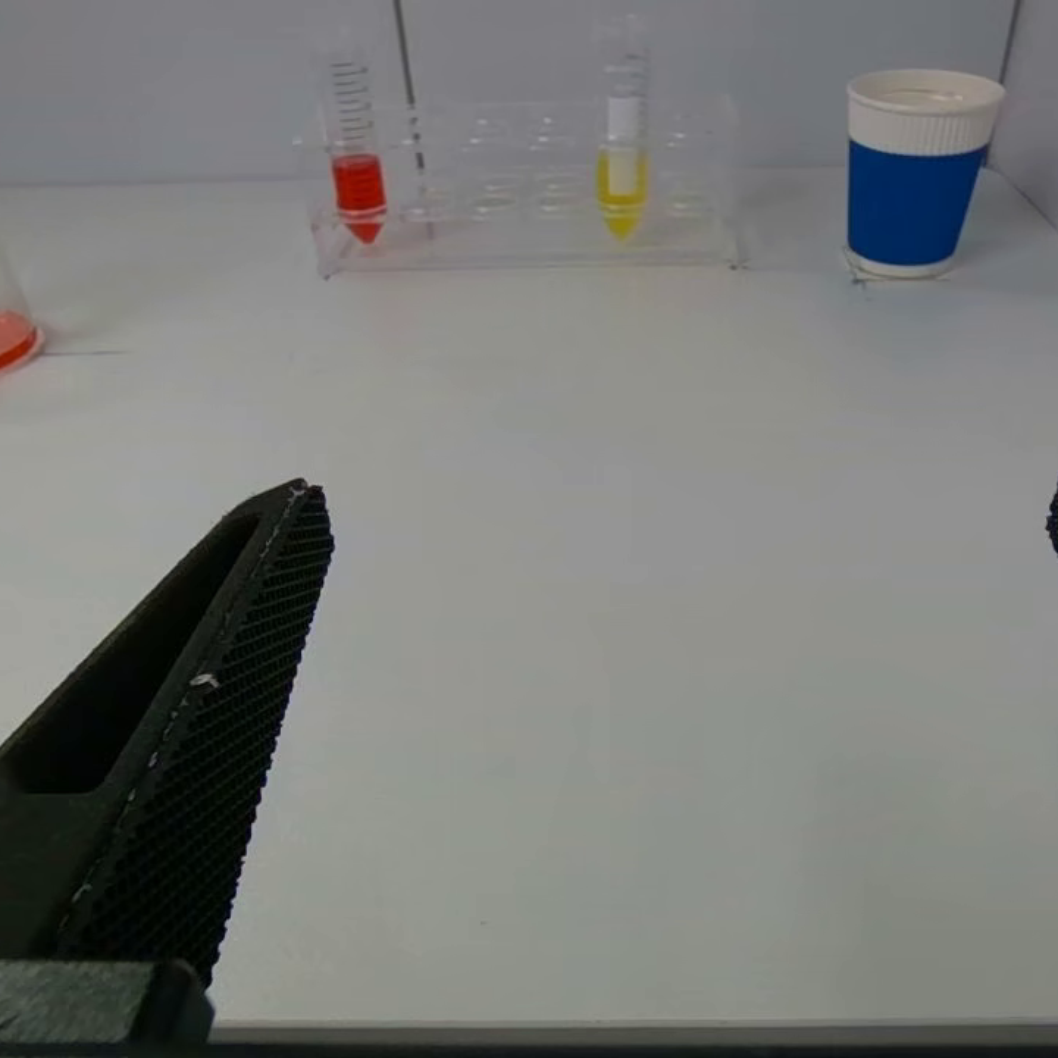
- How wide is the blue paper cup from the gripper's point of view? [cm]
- roughly 6.2 cm
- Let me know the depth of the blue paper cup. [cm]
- roughly 45.4 cm
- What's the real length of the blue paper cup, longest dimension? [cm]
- roughly 10.8 cm
